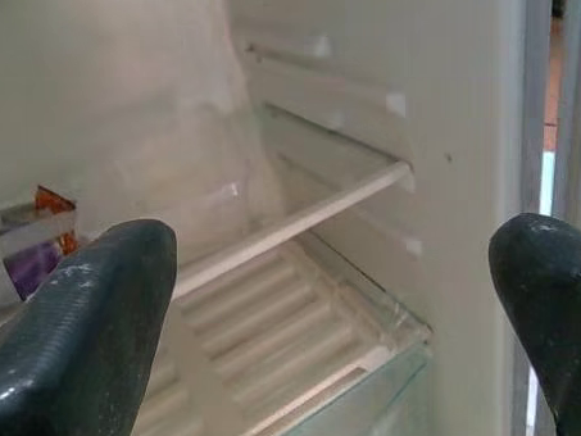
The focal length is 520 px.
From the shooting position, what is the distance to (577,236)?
3.32 inches

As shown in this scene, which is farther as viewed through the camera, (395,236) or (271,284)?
(271,284)

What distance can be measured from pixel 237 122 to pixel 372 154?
0.204 metres

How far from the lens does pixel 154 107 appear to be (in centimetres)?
51.3

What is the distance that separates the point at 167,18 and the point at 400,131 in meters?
0.258

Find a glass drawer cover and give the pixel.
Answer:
(318,425)

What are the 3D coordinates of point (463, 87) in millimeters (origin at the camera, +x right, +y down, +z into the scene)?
(98, -73, 291)

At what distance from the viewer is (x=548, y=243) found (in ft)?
0.279

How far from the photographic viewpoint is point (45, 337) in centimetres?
6.2

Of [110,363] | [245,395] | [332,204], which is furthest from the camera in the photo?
[245,395]

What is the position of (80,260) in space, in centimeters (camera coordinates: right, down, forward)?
(-3.1, 0.6, 7.7)

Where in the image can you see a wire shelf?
[278,234]

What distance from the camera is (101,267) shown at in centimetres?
7.5

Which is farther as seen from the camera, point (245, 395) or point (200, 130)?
point (200, 130)

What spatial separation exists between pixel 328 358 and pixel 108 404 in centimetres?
39.6

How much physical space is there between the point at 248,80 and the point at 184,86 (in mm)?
65

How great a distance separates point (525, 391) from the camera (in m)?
0.391

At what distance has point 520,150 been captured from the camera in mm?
277

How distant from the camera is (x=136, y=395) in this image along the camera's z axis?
8.2 cm
